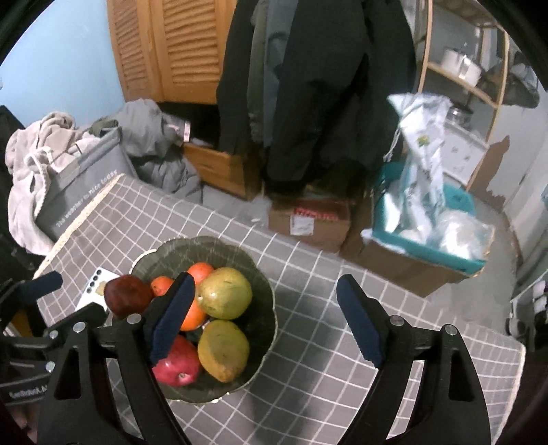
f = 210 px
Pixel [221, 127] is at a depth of 0.561m.
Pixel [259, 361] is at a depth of 0.201m.
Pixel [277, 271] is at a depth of 0.314m.
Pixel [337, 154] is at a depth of 0.522m.
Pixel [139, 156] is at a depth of 0.670m.
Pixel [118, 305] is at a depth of 0.204m.
